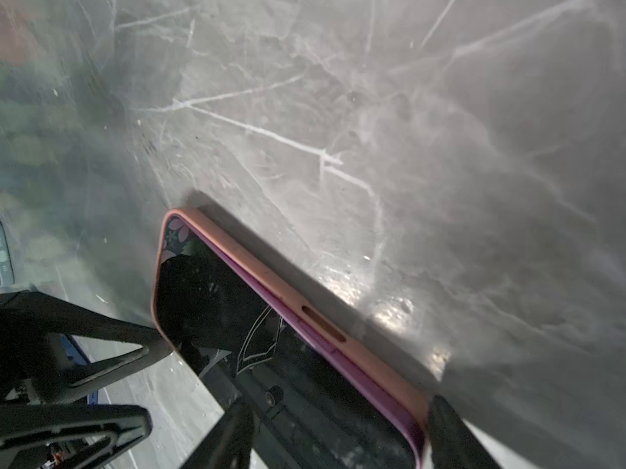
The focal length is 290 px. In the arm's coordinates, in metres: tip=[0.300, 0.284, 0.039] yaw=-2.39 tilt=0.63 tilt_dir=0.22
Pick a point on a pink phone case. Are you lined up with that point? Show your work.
Pink phone case: pixel (274, 283)
Spot straight below the gripper: (346, 393)
Offset right in the image ≈ -0.036 m
Offset up in the image ≈ 0.031 m
Image right, in the arm's axes = (cos(yaw), sin(yaw)) = (cos(-2.39), sin(-2.39)) = (-0.731, -0.683)
Image up, in the arm's axes = (-sin(yaw), cos(yaw)) = (0.683, -0.731)
Move = offset right × image right + offset up × image up = -0.036 × (-0.731, -0.683) + 0.031 × (0.683, -0.731) = (0.047, 0.002) m
New position = tip + move = (0.300, 0.284) + (0.047, 0.002) = (0.347, 0.286) m
Length of the move = √(0.047² + 0.002²) = 0.047 m
Lined up (within 0.02 m)? 0.047 ≥ 0.02, so no
